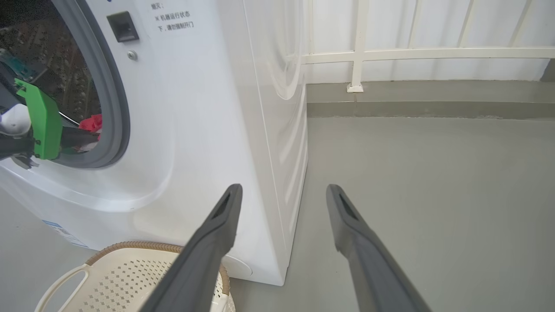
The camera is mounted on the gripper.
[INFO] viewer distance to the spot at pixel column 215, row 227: 0.075 meters
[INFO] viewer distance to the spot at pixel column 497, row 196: 0.519 meters
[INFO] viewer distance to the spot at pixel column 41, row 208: 0.417 meters
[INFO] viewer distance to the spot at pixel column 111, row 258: 0.381 meters
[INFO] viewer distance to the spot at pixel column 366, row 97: 0.894 meters
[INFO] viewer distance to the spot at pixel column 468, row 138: 0.711 meters
